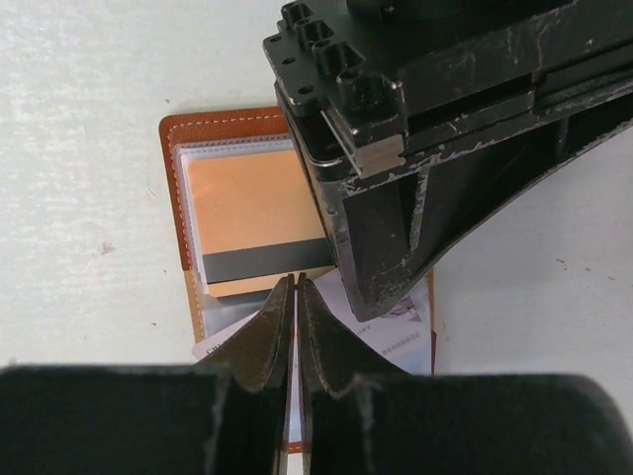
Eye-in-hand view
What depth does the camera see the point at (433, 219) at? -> 5.0 inches
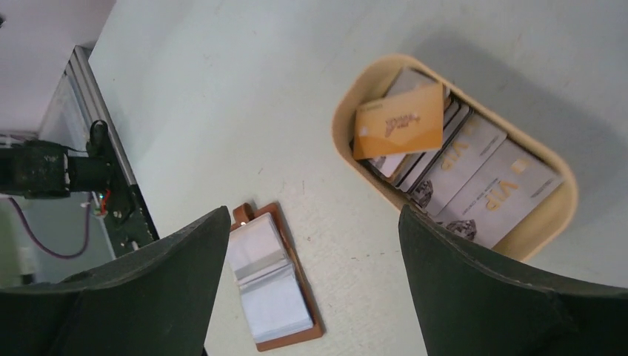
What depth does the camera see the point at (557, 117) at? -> 9.3 inches
